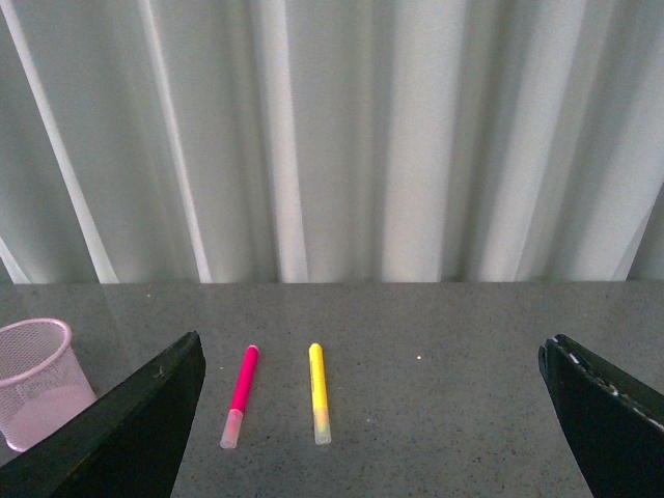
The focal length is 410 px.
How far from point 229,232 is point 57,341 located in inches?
11.53

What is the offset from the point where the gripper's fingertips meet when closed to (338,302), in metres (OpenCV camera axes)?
(0.002, 0.049, 0.509)

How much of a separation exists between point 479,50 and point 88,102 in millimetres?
506

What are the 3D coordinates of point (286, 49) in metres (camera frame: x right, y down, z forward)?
(-0.052, -0.236, 0.472)

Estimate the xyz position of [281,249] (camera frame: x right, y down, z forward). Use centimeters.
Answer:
(-7.9, -0.7, 64.2)

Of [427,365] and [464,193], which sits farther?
[464,193]

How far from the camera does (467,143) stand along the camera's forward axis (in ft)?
1.916

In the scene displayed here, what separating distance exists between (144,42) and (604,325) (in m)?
0.697

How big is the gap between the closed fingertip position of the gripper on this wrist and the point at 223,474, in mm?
344

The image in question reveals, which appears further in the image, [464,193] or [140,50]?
[464,193]

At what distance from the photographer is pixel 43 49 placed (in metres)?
0.480

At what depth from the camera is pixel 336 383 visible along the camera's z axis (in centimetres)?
46.7

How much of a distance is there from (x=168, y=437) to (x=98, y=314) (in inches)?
23.43

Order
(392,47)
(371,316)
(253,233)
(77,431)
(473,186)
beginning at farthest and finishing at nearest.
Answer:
(253,233) → (473,186) → (371,316) → (392,47) → (77,431)

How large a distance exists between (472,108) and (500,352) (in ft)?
1.060

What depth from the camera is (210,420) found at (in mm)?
426

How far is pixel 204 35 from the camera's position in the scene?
50.1 cm

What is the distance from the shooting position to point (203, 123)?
54.6 centimetres

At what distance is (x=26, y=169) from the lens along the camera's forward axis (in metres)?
0.596

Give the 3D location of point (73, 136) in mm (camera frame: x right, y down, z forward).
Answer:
(-338, -154, 534)

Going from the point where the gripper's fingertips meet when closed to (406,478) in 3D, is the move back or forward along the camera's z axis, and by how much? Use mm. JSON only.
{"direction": "forward", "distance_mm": 267}

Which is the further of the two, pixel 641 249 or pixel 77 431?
pixel 641 249

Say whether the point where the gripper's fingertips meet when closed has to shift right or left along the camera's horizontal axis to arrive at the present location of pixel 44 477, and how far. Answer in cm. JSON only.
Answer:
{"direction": "left", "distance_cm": 4.9}

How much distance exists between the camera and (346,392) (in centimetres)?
45.6

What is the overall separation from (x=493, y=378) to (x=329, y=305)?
24.1 cm

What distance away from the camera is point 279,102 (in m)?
0.512

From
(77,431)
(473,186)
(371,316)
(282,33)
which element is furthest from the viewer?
(473,186)
